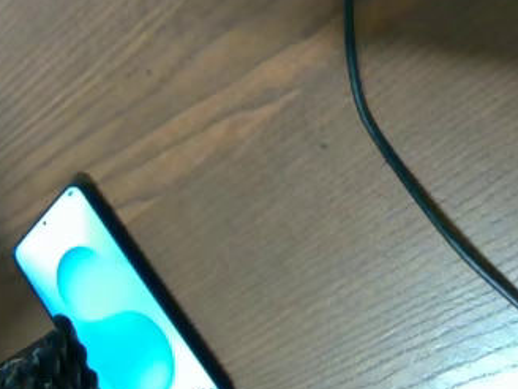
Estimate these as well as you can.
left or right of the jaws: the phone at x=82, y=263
left
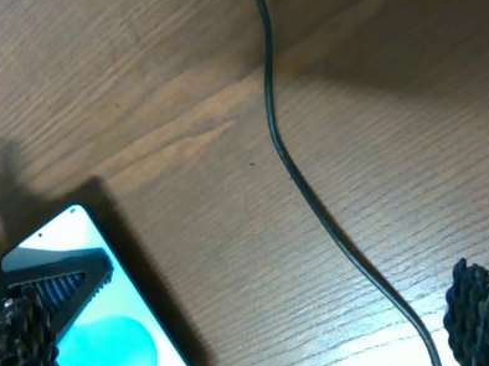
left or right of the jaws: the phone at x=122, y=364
left
